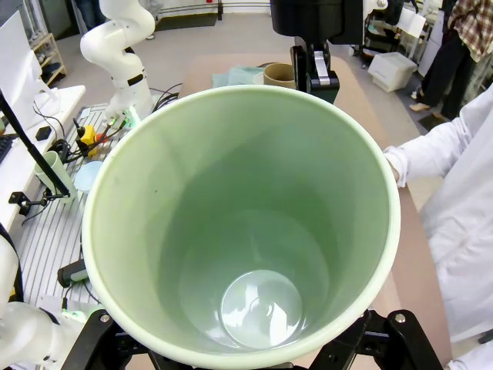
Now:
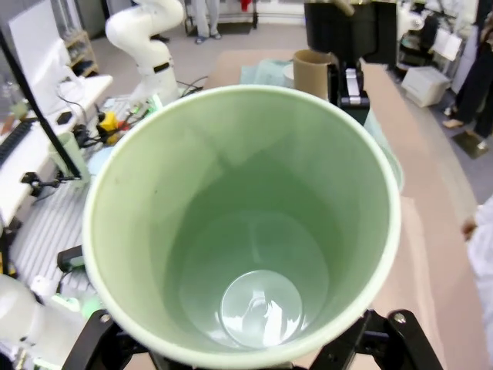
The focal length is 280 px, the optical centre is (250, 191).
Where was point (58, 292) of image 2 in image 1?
[64, 307]
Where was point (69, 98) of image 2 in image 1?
[45, 111]
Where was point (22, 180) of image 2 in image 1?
[10, 200]
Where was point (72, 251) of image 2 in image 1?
[71, 267]
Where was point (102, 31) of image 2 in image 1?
[67, 32]
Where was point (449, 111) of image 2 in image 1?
[416, 94]
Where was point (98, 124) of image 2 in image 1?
[79, 139]
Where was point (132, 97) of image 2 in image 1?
[109, 109]
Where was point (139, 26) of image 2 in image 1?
[112, 41]
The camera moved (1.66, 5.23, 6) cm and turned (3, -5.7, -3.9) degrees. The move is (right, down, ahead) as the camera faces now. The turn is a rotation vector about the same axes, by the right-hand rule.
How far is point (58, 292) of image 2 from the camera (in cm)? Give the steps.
Same point in image 1: (64, 307)
Lens distortion: too large to triangulate
Estimated depth ≈ 48.0 cm
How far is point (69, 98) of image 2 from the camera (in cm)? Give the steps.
Same point in image 1: (45, 111)
Lens distortion: too large to triangulate
Estimated depth ≈ 96.9 cm
